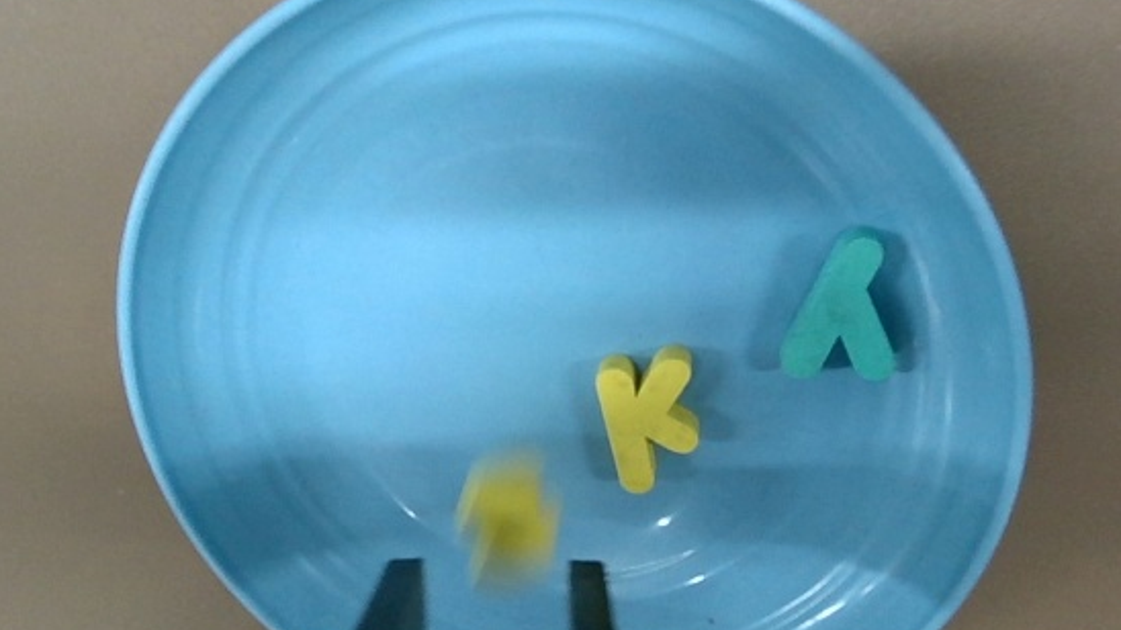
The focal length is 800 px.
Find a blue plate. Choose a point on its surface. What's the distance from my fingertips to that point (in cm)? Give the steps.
Where the fingertips would meet: pixel (492, 605), depth ~ 16.4 cm
Blue plate: pixel (293, 217), depth ~ 18.0 cm
Ahead = object depth - fingertip depth = 18.0 - 16.4 = 1.6 cm
Right of the fingertips ~ -4.6 cm
Down from the fingertips ~ -8.2 cm
Straight-line distance = sqrt(ahead**2 + right**2 + down**2) = sqrt(1.6**2 + (-4.6)**2 + (-8.2)**2) = 9.5 cm
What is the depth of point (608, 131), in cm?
16.5
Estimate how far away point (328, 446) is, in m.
0.202
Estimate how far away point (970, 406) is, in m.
0.159
